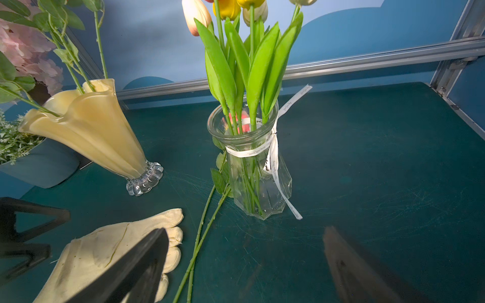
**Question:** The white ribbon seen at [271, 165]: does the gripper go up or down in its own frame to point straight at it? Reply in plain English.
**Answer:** In the end effector's frame, pointing straight at the white ribbon seen at [271, 165] requires the gripper to move down.

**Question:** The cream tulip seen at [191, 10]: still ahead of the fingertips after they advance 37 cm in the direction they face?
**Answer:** Nope

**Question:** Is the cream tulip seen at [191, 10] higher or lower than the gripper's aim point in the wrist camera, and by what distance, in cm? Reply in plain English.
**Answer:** Estimate: 13.3 cm up.

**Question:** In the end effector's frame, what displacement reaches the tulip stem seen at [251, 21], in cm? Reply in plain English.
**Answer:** Estimate: 0.8 cm to the right, 11.6 cm up and 16.2 cm forward.

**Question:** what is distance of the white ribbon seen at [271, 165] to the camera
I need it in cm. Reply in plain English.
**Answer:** The camera is 23.3 cm from the white ribbon seen at [271, 165].

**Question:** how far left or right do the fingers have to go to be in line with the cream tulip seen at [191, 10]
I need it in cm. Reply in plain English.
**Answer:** 6.9 cm to the left.

